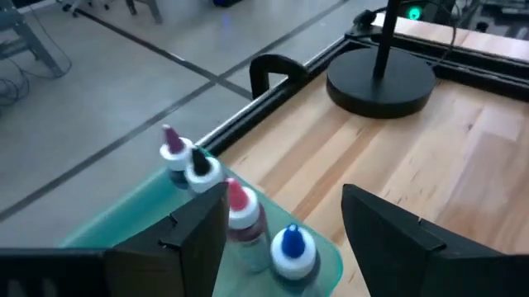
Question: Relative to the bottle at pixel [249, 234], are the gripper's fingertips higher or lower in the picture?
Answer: Higher

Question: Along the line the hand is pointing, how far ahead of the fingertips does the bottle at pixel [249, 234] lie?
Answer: 6.2 cm

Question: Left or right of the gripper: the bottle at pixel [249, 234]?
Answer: Left

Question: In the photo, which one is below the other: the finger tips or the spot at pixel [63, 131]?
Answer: The finger tips

